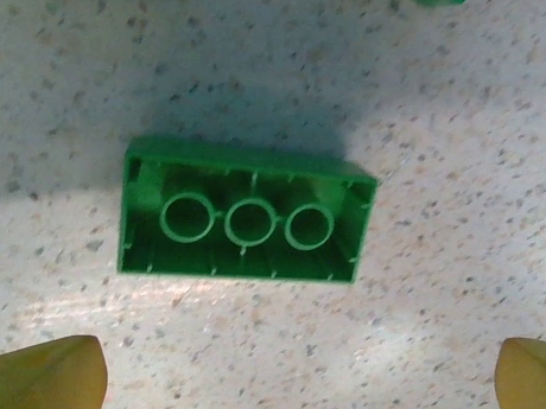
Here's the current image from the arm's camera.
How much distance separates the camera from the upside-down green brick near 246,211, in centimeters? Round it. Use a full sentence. The camera is separated from the upside-down green brick near 246,211 by 12 cm.
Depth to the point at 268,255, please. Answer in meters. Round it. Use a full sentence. From where the picture was taken, the point at 268,255 is about 0.13 m away.
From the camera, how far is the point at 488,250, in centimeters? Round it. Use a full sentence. From the viewpoint of this photo, the point at 488,250 is 16 cm away.
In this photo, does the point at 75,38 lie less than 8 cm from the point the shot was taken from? no
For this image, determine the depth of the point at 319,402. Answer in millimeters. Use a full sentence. The point at 319,402 is at a depth of 172 mm.
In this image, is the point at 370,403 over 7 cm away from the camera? yes
